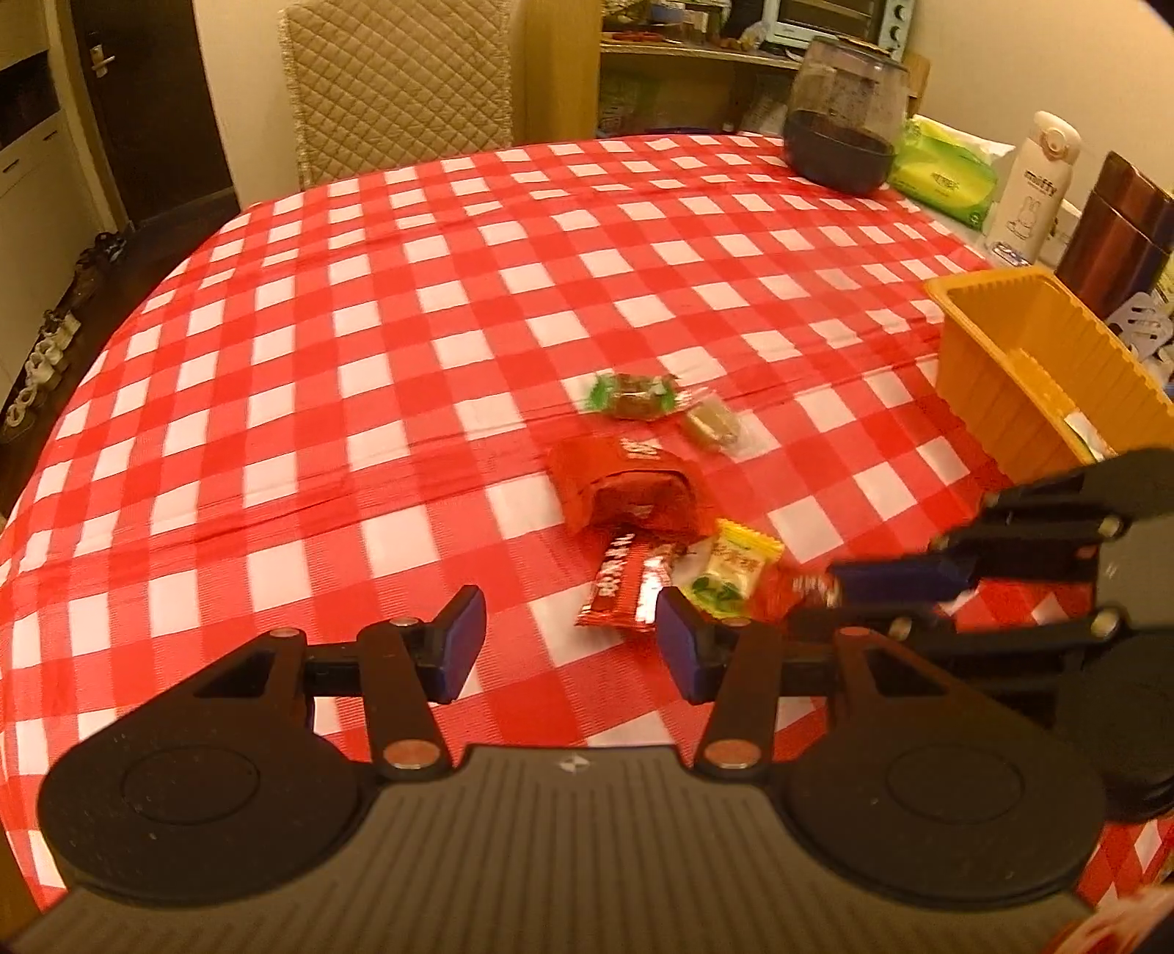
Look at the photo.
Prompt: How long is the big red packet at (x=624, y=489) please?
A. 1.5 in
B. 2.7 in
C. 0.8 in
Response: B. 2.7 in

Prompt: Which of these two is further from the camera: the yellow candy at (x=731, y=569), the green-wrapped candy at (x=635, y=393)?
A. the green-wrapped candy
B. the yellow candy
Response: A. the green-wrapped candy

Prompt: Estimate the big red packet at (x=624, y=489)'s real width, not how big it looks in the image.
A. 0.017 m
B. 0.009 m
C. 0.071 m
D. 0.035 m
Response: D. 0.035 m

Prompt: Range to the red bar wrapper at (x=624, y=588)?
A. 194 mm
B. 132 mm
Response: A. 194 mm

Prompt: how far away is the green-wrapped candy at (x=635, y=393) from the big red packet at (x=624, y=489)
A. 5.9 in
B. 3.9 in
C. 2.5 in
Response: C. 2.5 in

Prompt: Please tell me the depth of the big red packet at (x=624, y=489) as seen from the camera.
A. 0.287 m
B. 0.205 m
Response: B. 0.205 m

